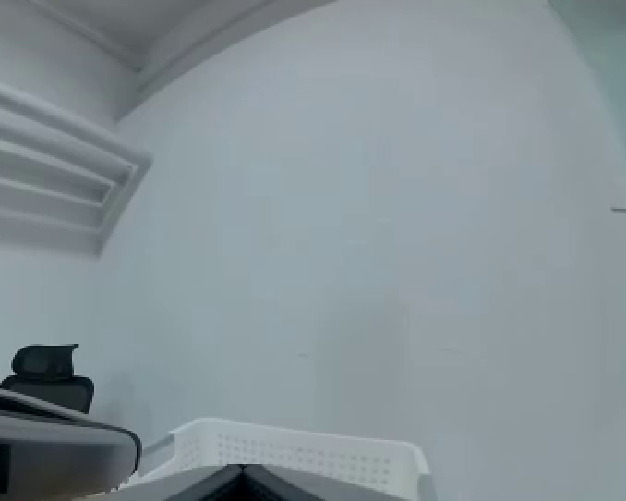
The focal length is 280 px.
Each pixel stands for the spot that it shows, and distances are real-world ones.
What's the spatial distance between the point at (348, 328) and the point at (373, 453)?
It comes to 53.5 centimetres.
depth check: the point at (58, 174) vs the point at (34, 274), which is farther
Looks like the point at (58, 174).
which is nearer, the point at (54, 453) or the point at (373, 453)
The point at (54, 453), by the look of it.
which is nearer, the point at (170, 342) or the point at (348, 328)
the point at (348, 328)
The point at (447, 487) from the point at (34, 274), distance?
Estimated: 198.8 centimetres.
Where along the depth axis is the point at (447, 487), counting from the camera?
Roughly 64.5 centimetres.
